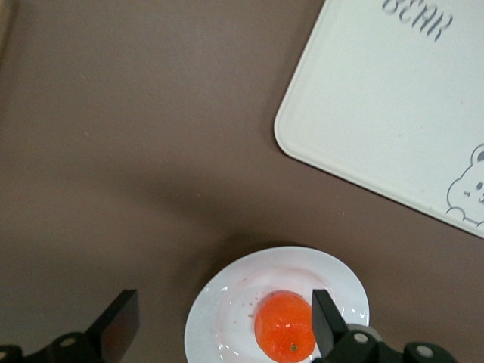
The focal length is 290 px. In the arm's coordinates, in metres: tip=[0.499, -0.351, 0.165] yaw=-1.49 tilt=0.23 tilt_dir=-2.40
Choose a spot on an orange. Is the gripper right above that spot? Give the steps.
Orange: pixel (283, 328)
Spot straight below the gripper: (212, 199)
Gap right in the image ~ 0.067 m
Gap up in the image ~ -0.133 m
Image right, in the arm's axes = (cos(yaw), sin(yaw)) = (cos(-1.49), sin(-1.49)) = (0.081, -0.997)
Image up, in the arm's axes = (-sin(yaw), cos(yaw)) = (0.997, 0.081)
Move = gap right * image right + gap up * image up = 0.067 * (0.081, -0.997) + (-0.133) * (0.997, 0.081) = (-0.127, -0.078) m
Target = tip + move = (0.499, -0.351) + (-0.127, -0.078) = (0.372, -0.429) m
Distance to move = sqrt((-0.127)**2 + (-0.078)**2) = 0.149 m
Lined up (within 0.02 m)? 0.149 >= 0.02, so no
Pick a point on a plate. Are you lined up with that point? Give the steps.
Plate: pixel (219, 328)
Spot straight below the gripper: (212, 199)
Gap right in the image ~ 0.001 m
Gap up in the image ~ -0.167 m
Image right, in the arm's axes = (cos(yaw), sin(yaw)) = (cos(-1.49), sin(-1.49)) = (0.081, -0.997)
Image up, in the arm's axes = (-sin(yaw), cos(yaw)) = (0.997, 0.081)
Move = gap right * image right + gap up * image up = 0.001 * (0.081, -0.997) + (-0.167) * (0.997, 0.081) = (-0.166, -0.015) m
Target = tip + move = (0.499, -0.351) + (-0.166, -0.015) = (0.333, -0.366) m
Distance to move = sqrt((-0.166)**2 + (-0.015)**2) = 0.167 m
Lined up (within 0.02 m)? 0.167 >= 0.02, so no
